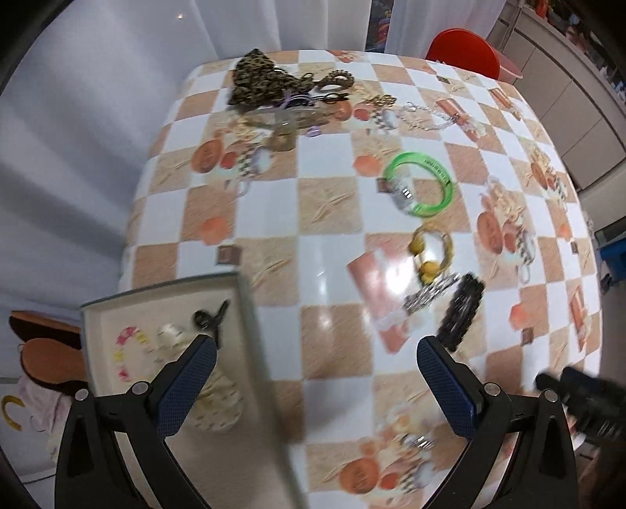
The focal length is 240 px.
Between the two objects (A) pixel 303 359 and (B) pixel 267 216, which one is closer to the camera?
(A) pixel 303 359

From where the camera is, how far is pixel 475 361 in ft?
0.641

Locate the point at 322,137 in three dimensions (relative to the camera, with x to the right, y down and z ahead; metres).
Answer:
(0.009, -0.154, 0.257)

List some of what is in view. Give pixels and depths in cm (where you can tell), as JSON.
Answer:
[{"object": "green bangle", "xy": [421, 184]}, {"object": "black hair clip", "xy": [462, 313], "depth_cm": 20.1}, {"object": "cream dotted scrunchie", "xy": [219, 403], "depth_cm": 17.0}, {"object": "grey-green tray", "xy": [250, 313], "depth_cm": 20.6}, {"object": "silver chain", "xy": [427, 114]}, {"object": "pink-and-yellow bead bracelet", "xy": [131, 352]}]

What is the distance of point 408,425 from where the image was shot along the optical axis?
0.604 ft

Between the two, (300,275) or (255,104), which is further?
(255,104)

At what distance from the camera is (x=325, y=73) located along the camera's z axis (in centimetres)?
29.4

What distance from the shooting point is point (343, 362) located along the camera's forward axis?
0.659 feet

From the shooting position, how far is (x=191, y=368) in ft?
0.265

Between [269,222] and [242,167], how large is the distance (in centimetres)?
8.0

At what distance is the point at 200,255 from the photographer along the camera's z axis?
0.730 feet

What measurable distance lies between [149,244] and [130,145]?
7.78 inches

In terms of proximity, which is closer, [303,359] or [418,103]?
[303,359]

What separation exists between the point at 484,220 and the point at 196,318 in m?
0.319

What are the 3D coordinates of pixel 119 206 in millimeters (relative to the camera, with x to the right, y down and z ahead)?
(-387, -120, 349)

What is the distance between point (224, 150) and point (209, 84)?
0.608ft

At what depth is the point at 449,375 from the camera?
0.243 ft

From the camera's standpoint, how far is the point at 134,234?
8.97 inches
